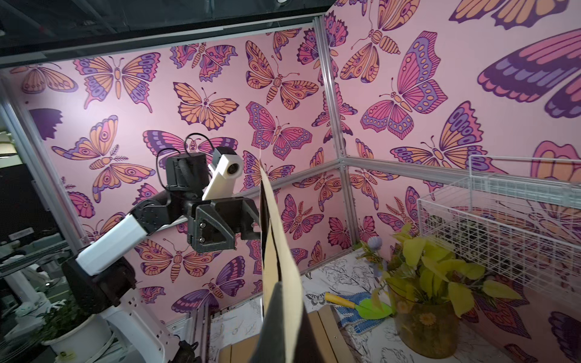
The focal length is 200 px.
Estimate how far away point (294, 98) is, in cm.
84.8
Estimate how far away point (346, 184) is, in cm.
95.6
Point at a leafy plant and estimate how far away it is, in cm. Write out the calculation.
Pixel: (65, 316)
Opposite edges: (54, 306), (67, 332)
Size in pixels = √((67 - 54)² + (332 - 306)²) = 29 px
True size ≈ 10.1 cm
Depth = focal length · true size / size in pixels = 200 · 10.1 / 29 = 69.7 cm
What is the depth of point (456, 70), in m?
0.441
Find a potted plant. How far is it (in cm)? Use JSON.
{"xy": [430, 282], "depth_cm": 48.3}
